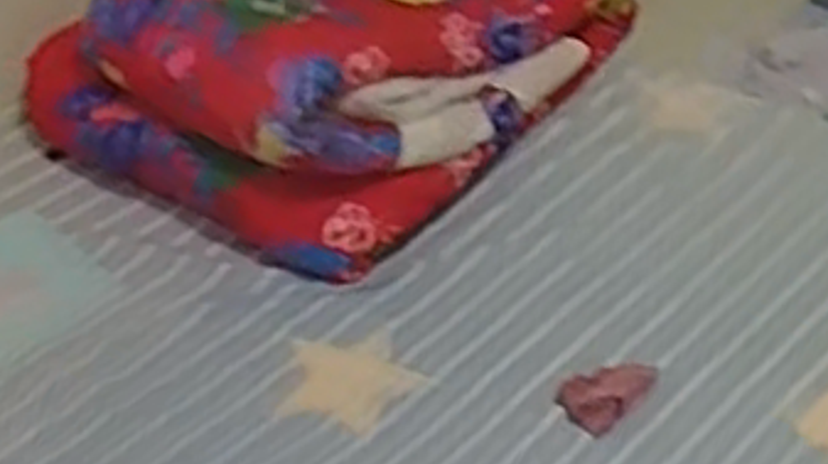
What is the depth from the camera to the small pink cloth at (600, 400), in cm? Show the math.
Opposite edges: (580, 430), (652, 365)
Actual size across the view ~ 9.7 cm
Apparent size = sqrt((652 - 580)**2 + (430 - 365)**2) = 97 px
Focal length ~ 1470 px
Distance = focal length * actual size / apparent size = 1470 * 9.7 / 97 = 147.0 cm
